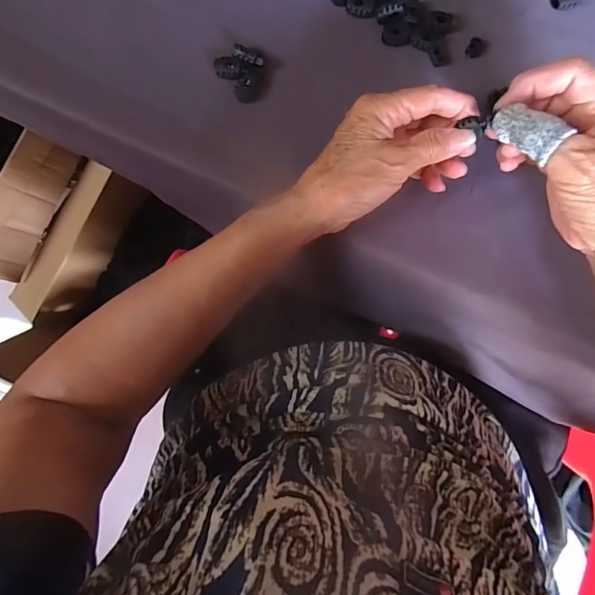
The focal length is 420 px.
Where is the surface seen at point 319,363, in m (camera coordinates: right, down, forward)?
(0.017, 0.051, 0.350)

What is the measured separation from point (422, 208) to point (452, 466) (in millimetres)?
177

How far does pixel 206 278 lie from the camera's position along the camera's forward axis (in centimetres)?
27.2

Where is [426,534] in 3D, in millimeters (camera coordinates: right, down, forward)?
(72, 130, 253)

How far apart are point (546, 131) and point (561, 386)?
236 mm

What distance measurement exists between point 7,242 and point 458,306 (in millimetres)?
725

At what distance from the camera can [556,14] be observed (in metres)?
0.31

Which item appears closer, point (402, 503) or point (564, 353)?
point (402, 503)

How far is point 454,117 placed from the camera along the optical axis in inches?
10.56

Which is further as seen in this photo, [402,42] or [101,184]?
[101,184]

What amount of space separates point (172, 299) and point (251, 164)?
0.501 feet

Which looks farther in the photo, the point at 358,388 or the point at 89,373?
the point at 358,388

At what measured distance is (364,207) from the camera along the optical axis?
261mm

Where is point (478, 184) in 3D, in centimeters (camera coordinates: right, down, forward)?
(13.8, -8.8, 30.9)

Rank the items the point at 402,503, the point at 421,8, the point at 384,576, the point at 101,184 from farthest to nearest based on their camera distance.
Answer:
the point at 101,184, the point at 421,8, the point at 402,503, the point at 384,576

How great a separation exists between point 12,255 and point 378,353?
2.239ft

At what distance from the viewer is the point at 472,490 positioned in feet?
0.88

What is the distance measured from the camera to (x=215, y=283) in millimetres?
272

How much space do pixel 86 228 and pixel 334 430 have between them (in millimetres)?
573

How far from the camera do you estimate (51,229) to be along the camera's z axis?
72.3 cm

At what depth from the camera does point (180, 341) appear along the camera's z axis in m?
0.29

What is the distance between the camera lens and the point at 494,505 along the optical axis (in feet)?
0.88

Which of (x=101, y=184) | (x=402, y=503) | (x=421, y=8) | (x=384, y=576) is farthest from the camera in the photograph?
(x=101, y=184)
